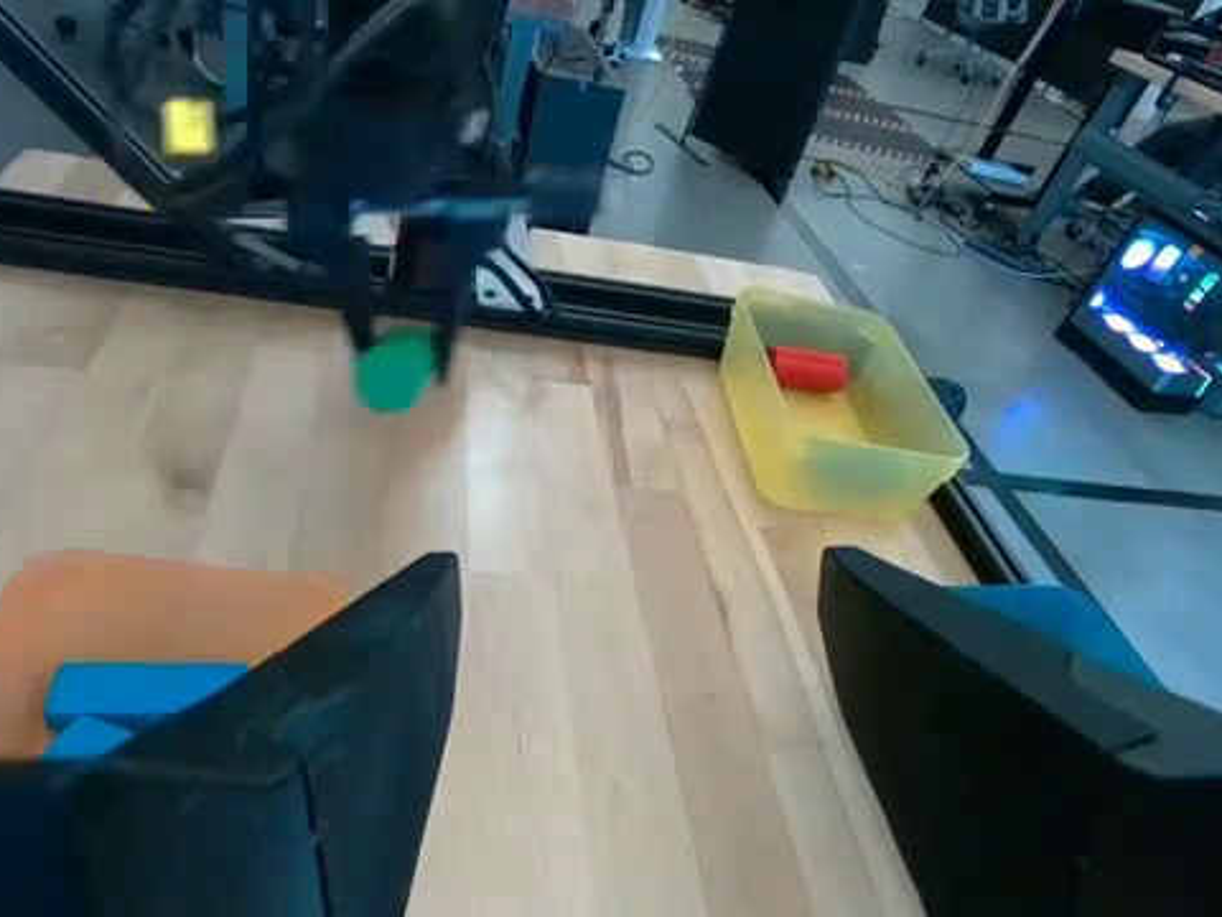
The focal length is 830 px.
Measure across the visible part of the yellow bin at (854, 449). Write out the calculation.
Real size ≈ 16.6 cm
Edge pixels: (723, 387), (960, 436)
Size in the image = √((960 − 723)² + (436 − 387)²) = 242 px
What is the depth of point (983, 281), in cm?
327.2
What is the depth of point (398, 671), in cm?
7.8
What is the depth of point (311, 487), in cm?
47.1
